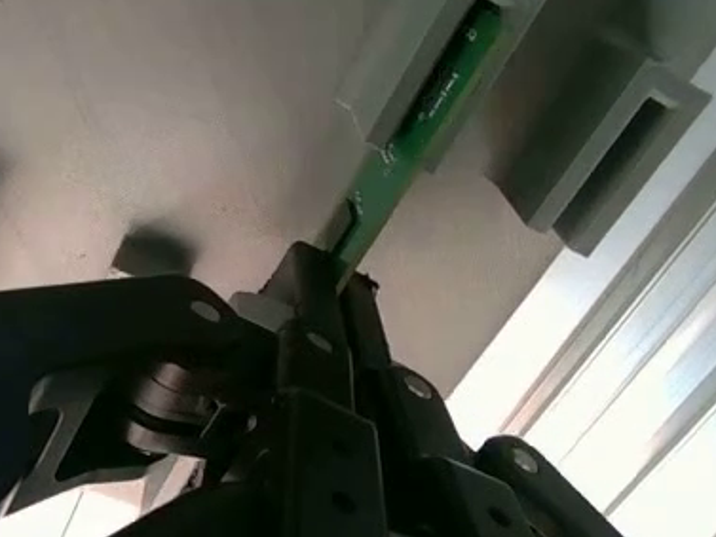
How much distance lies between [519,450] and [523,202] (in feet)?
0.170

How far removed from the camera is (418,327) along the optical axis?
0.184 meters

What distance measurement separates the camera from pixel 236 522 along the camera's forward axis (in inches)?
3.21

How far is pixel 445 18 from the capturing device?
130mm

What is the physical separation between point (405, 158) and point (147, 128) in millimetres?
54

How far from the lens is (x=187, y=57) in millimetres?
150

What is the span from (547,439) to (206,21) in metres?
0.140

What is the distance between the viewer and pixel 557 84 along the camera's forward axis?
6.31 inches

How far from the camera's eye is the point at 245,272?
17.2 centimetres

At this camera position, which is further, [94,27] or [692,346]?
[692,346]

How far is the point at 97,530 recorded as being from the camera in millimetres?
213

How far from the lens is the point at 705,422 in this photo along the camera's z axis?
0.213 meters

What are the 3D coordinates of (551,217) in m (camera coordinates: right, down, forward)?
(0.036, -0.009, 0.149)

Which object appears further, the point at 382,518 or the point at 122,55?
the point at 122,55

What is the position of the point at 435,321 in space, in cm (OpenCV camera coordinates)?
(1.8, 1.3, 18.4)

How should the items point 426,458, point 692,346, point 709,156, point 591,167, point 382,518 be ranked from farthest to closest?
point 692,346 → point 709,156 → point 591,167 → point 426,458 → point 382,518

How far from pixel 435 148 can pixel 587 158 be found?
1.08 inches

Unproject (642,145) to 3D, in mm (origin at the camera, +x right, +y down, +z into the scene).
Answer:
(50, -22, 143)

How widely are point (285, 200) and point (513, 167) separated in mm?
48

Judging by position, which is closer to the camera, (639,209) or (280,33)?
(280,33)

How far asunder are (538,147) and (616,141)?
1.5 centimetres

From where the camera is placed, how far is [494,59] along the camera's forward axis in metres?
0.135

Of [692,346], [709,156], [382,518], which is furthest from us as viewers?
[692,346]
